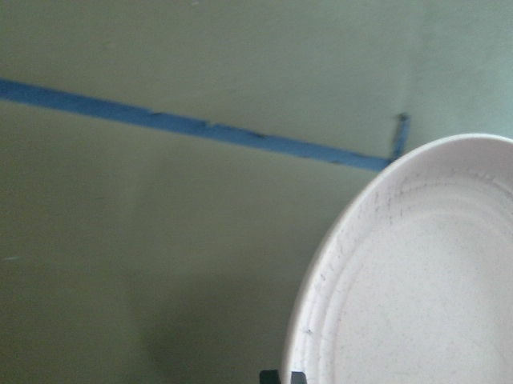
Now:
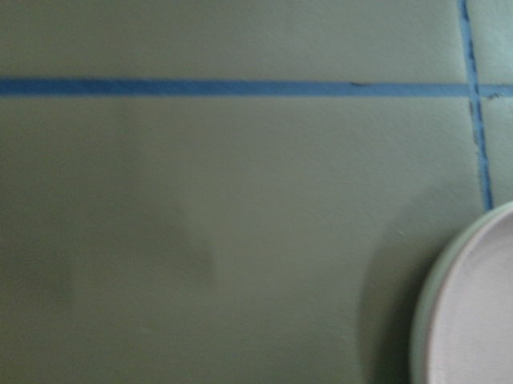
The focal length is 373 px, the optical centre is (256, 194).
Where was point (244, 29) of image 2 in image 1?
out of view
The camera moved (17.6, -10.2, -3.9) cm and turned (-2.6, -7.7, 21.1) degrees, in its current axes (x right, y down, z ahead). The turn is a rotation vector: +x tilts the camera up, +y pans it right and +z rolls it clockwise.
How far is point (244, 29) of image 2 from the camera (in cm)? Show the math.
Match in image 1: out of view, so can't triangulate
Depth by eye ≈ 23.8 cm
